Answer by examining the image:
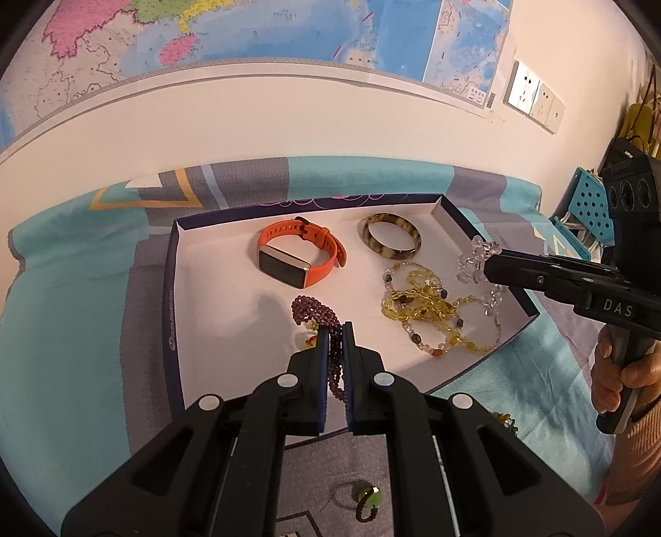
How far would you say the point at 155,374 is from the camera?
5.09 inches

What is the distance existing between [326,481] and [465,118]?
0.44m

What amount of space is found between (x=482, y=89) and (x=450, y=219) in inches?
8.76

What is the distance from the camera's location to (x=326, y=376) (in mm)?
84

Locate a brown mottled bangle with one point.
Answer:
(391, 242)

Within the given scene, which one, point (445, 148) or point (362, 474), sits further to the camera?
point (445, 148)

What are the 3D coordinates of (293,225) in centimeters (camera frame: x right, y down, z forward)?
(-3.5, -3.7, 22.5)

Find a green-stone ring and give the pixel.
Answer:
[368,498]

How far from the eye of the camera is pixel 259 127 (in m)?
0.23

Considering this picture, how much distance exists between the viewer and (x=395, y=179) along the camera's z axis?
0.31 m

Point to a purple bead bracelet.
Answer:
(314,312)

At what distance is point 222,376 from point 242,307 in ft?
0.18

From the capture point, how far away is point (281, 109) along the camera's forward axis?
0.22 meters

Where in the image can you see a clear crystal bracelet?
(475, 264)

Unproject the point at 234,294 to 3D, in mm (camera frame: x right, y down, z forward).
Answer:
(-75, 22, 183)

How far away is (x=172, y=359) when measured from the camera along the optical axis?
11.9cm

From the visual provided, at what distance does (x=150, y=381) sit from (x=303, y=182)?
0.24 m

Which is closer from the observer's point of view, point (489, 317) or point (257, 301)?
point (257, 301)

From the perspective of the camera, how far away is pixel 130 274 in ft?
0.57

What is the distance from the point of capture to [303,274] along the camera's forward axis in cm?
18.3

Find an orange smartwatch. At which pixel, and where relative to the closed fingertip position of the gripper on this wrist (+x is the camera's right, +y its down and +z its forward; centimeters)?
[296, 258], offset (-2.6, -4.0, 5.3)

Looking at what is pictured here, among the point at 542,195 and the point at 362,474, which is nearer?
the point at 362,474
